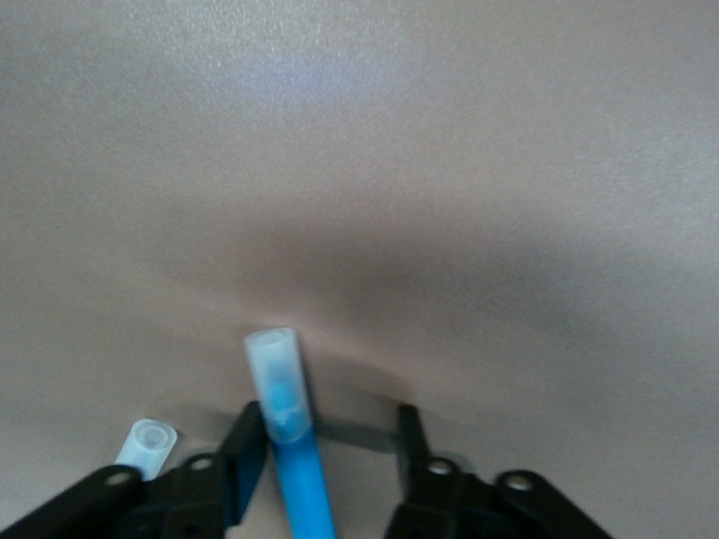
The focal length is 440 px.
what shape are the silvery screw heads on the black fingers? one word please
round
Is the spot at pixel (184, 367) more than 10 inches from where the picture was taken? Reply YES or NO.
NO
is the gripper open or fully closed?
open
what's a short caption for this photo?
blue pen between black gripper fingers
